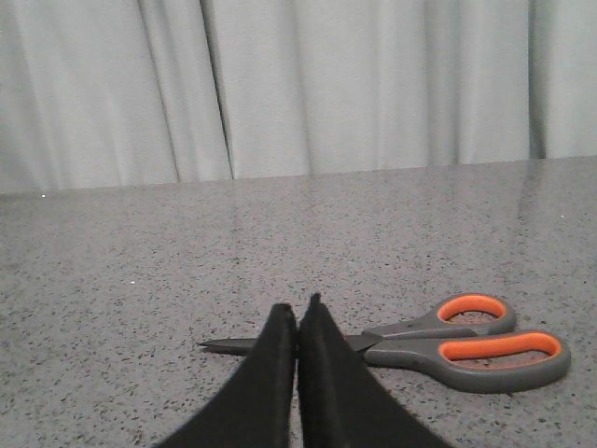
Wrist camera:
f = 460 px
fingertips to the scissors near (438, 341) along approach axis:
0.114 m
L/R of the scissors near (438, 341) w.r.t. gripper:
right
